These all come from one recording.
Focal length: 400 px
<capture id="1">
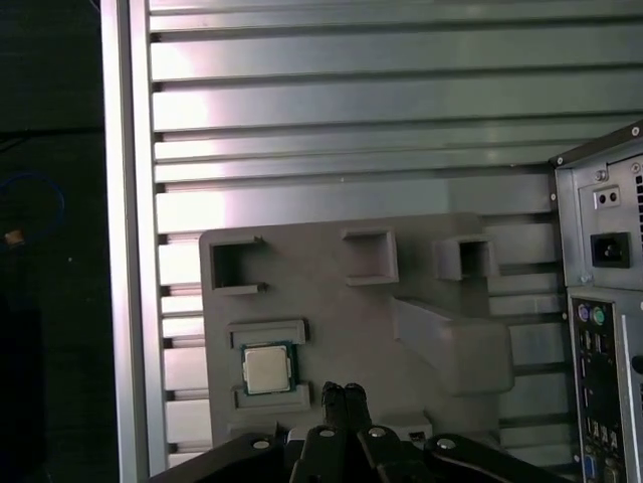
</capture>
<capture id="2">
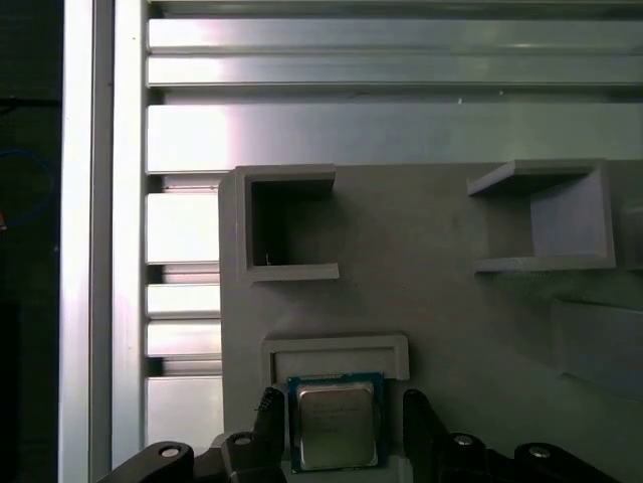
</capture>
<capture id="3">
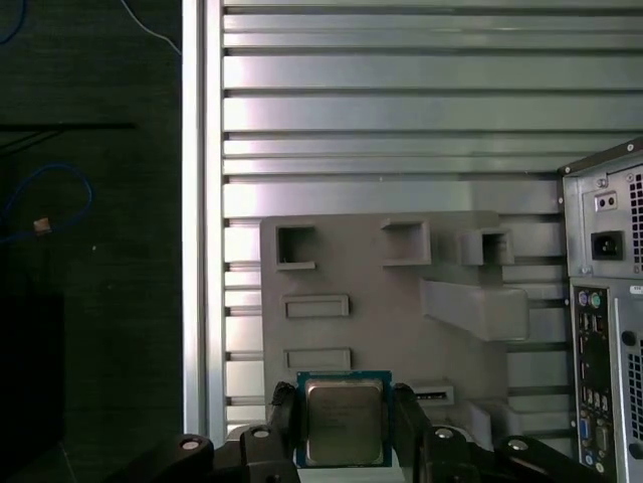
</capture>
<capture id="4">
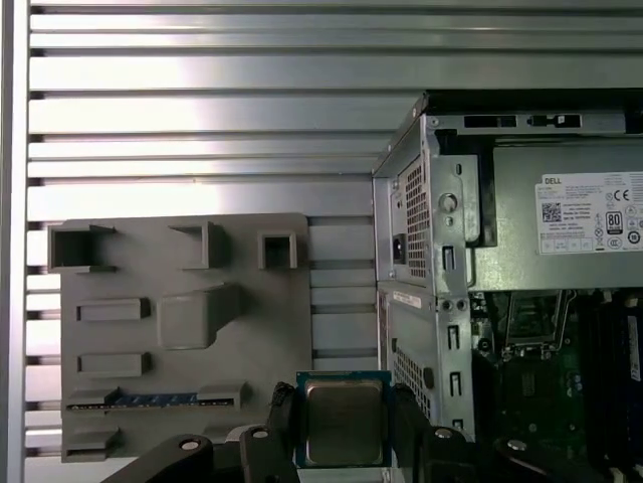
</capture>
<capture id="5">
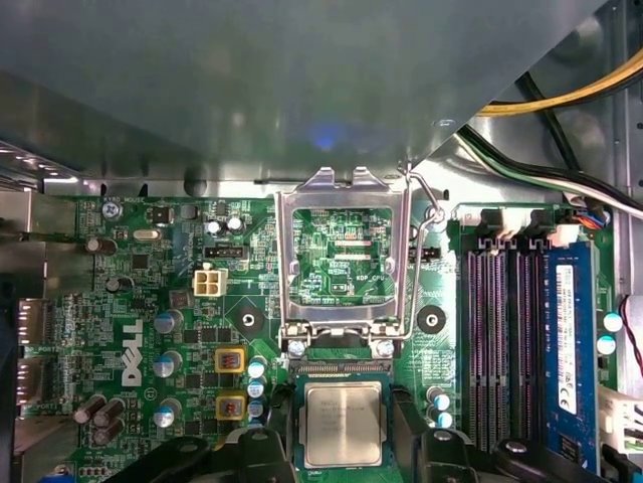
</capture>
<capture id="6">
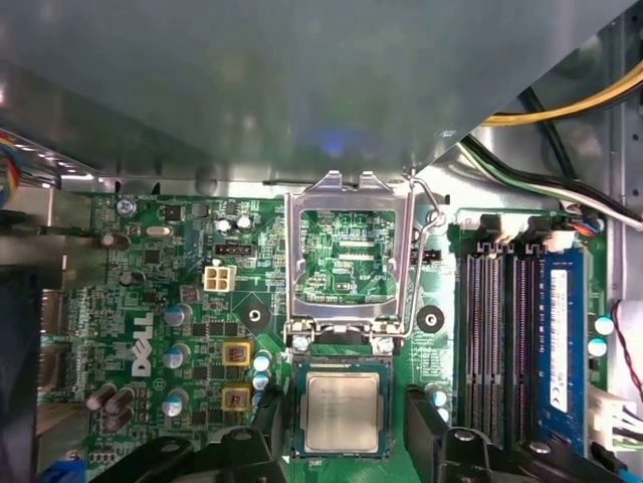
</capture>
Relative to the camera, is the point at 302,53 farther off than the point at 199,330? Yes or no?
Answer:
No.
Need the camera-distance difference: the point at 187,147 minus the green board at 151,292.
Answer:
Roughly -40 millimeters.
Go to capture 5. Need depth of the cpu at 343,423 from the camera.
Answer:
Roughly 151 millimeters.
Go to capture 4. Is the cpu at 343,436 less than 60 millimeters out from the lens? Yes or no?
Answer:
No.
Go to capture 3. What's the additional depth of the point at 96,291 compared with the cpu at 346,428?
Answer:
Roughly 1029 millimeters.
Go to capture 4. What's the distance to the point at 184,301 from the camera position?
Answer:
Roughly 211 millimeters.
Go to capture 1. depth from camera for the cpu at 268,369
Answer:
Roughly 284 millimeters.
